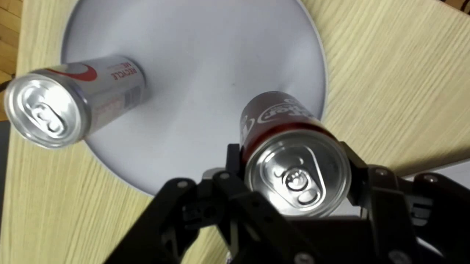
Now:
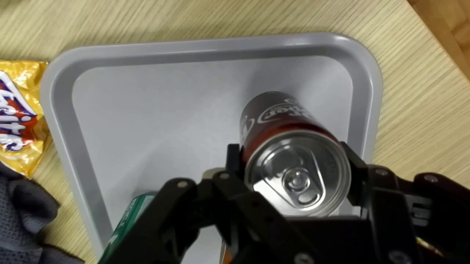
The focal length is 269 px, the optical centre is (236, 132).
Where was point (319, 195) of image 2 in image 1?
moved
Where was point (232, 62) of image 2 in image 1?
hidden
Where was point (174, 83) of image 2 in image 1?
hidden
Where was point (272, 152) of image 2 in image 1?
moved
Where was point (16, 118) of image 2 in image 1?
out of view
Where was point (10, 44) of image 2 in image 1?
hidden
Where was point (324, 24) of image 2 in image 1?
out of view
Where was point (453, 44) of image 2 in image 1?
out of view
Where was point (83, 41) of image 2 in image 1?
hidden
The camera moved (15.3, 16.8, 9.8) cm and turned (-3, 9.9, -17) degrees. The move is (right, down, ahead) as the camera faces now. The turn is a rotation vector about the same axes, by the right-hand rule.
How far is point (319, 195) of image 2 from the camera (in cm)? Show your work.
In image 1: it moved, so can't triangulate
Depth by eye: about 13.9 cm
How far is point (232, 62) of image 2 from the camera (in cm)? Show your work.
In image 1: hidden, so can't triangulate
Depth by eye: about 24.5 cm
